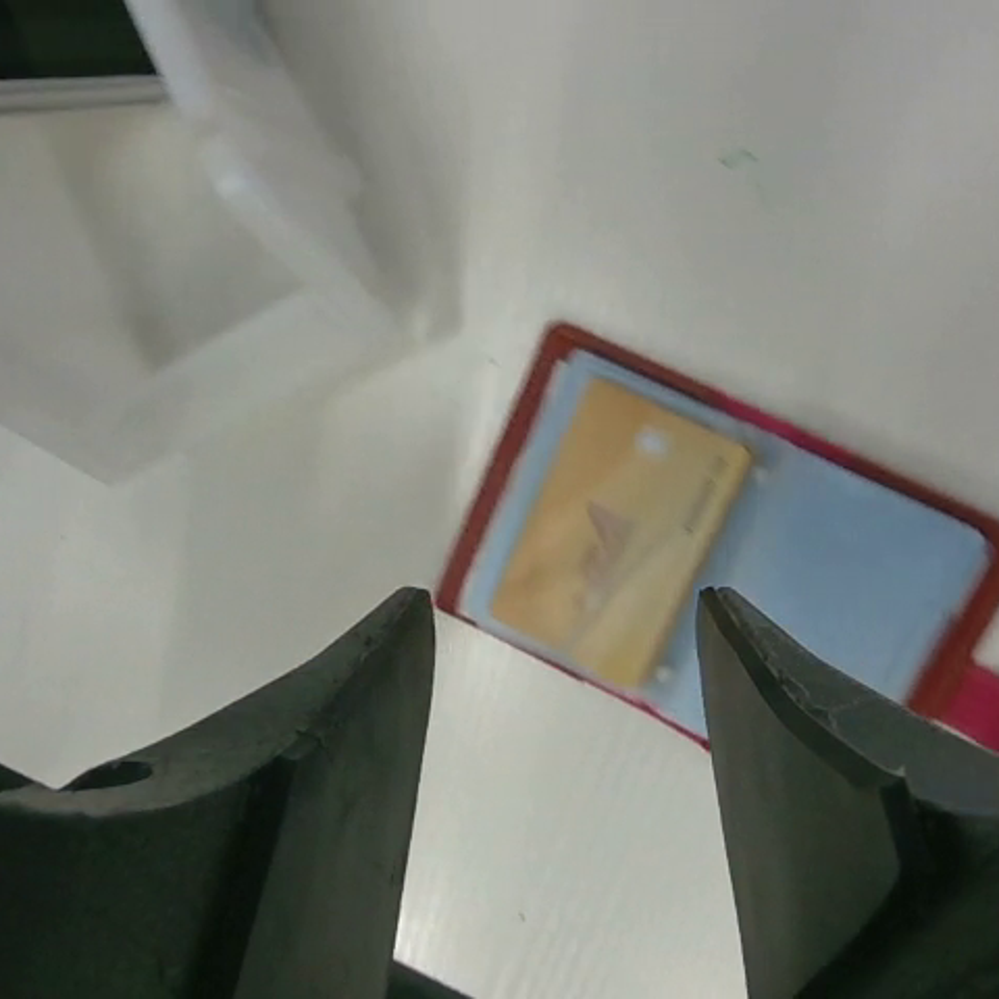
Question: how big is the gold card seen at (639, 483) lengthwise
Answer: 0.086 m

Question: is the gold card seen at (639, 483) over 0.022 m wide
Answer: Yes

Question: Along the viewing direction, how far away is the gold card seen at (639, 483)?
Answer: 0.279 m

